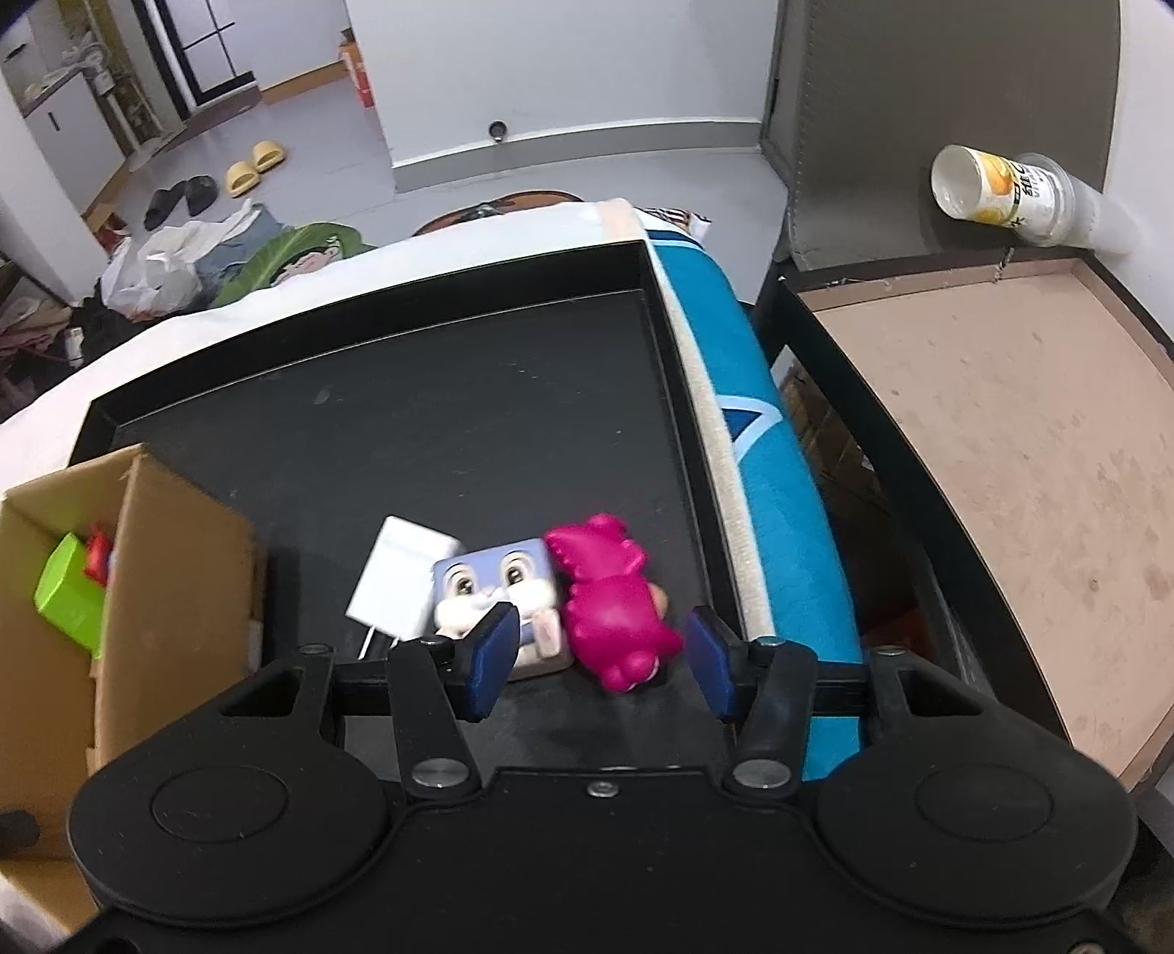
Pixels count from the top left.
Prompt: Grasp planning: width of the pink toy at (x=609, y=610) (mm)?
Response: 34 millimetres wide.

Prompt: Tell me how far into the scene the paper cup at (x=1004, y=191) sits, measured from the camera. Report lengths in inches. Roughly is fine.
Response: About 11 inches from the camera.

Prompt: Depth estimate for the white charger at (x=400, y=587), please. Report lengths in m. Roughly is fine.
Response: Maybe 0.21 metres.

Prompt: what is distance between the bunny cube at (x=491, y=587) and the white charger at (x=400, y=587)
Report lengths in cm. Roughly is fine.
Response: roughly 5 centimetres

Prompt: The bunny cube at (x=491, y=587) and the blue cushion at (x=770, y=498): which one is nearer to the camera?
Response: The bunny cube is closer.

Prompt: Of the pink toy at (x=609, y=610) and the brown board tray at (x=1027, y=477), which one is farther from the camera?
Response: Looks like the brown board tray.

